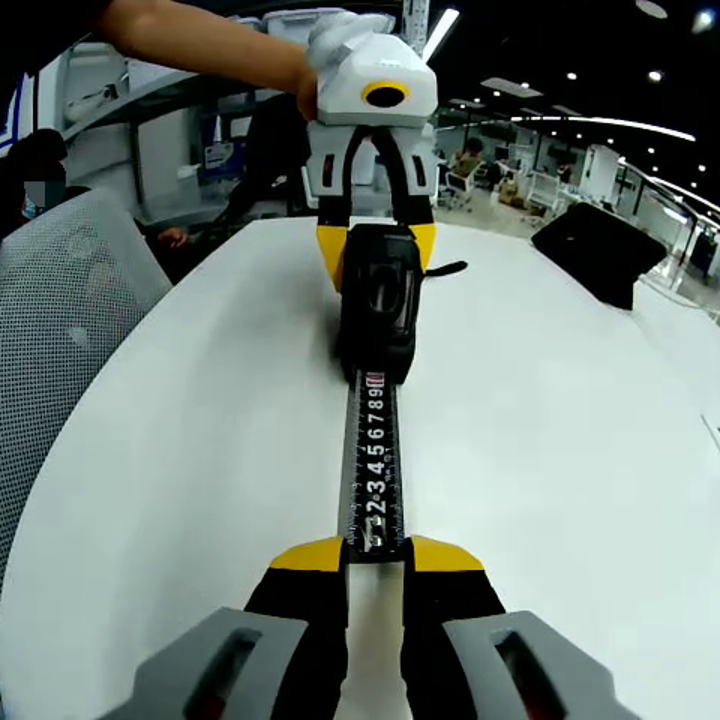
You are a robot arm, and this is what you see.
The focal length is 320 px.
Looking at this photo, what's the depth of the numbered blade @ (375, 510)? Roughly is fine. Approx. 13 cm
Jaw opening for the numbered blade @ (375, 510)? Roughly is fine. Approx. 2 cm
